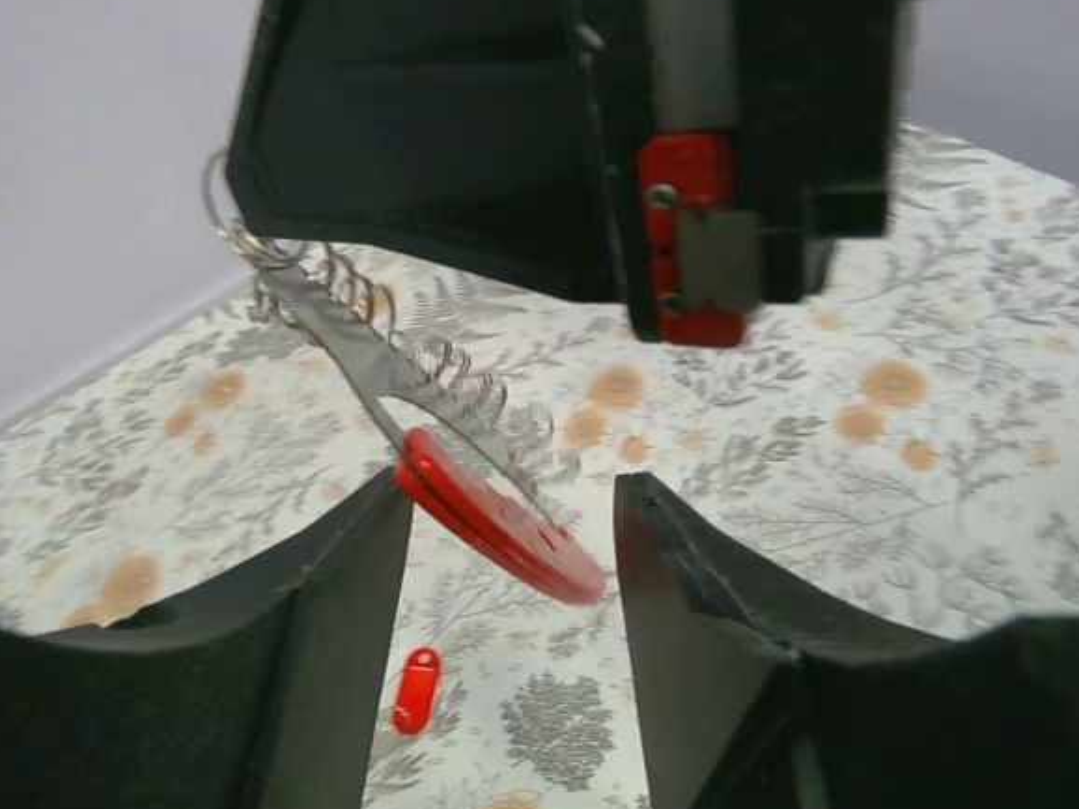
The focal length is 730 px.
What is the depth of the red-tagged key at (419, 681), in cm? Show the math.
Actual size ~ 4.6 cm
Edges: (407, 732), (428, 649)
Size in the image = sqrt((428 - 407)**2 + (732 - 649)**2) = 86 px
Distance = focal length * actual size / size in the image = 730 * 4.6 / 86 = 39.0 cm
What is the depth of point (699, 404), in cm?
49.4
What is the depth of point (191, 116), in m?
0.595
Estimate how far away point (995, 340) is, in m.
0.477
